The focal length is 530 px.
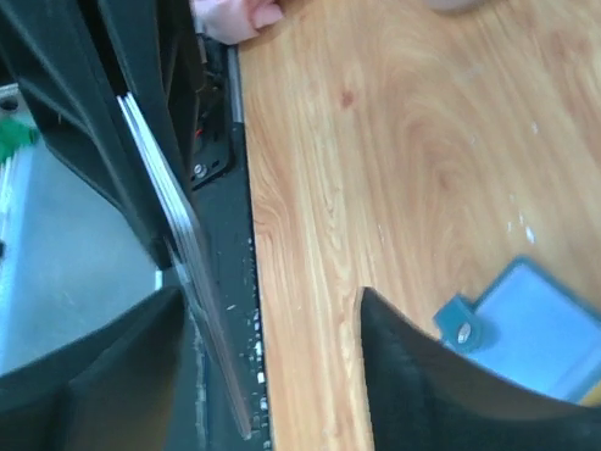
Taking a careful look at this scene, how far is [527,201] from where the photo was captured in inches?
12.57

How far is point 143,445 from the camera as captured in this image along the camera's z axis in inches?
4.26

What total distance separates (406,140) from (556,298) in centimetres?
16.2

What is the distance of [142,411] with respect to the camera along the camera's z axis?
0.108 meters

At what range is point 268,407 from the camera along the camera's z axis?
0.389 metres

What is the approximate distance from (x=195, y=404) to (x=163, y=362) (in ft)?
1.090

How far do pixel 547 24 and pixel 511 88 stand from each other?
0.158 feet

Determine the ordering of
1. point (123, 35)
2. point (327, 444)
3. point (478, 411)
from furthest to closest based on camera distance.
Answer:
point (327, 444), point (123, 35), point (478, 411)

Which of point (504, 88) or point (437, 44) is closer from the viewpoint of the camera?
point (504, 88)

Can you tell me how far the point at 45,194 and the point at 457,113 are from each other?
64.2 centimetres

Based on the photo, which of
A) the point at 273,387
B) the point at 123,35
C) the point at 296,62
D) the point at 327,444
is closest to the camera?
the point at 123,35

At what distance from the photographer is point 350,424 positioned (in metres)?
0.342

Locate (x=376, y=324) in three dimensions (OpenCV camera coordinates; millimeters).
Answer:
(17, 22, 117)

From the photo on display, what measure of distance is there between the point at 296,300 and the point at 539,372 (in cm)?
18.5

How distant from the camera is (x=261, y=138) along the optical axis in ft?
1.634

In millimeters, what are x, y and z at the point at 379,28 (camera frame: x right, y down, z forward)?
(67, -167, 448)

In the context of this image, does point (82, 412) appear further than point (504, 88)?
No

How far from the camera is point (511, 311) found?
0.940ft

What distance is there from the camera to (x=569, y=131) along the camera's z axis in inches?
12.47

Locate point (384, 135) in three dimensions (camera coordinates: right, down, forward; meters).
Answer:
(0.065, -0.069, 0.406)

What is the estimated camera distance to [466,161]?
354 millimetres

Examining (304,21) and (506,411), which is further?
(304,21)

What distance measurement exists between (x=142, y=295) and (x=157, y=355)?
435 millimetres
